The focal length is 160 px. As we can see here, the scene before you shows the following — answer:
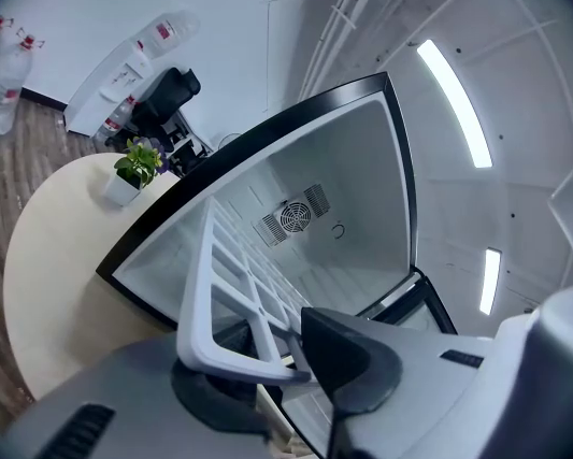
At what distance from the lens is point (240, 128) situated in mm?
3117

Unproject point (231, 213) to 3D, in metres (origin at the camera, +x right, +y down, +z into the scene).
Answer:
(-0.128, -0.038, 0.366)

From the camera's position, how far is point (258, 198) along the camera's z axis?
1.204 ft

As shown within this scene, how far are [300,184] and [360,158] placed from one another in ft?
0.51

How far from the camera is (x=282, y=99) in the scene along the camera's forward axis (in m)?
2.89

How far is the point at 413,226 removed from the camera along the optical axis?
0.832 feet

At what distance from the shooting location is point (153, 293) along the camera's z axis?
0.18 meters

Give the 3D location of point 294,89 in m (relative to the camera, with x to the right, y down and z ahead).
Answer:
(0.170, -2.854, 2.712)

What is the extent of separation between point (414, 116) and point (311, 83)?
1.72 meters

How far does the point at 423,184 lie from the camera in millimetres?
2434

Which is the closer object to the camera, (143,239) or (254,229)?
(143,239)

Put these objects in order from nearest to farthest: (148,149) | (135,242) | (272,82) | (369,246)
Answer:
(135,242) → (148,149) → (369,246) → (272,82)

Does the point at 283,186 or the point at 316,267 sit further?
the point at 316,267

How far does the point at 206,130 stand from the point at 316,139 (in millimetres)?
3067

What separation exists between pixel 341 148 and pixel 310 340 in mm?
317

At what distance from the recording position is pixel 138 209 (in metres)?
0.26

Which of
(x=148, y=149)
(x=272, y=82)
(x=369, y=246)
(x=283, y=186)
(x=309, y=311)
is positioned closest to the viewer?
(x=309, y=311)

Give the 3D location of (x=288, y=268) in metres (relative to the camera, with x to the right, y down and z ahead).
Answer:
(0.007, 0.118, 0.484)

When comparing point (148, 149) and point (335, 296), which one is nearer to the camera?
point (148, 149)

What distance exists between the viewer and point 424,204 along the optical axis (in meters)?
2.64

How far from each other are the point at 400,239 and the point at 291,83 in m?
3.57

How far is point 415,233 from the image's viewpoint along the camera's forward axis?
0.870 ft

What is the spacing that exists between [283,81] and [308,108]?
336.0 centimetres
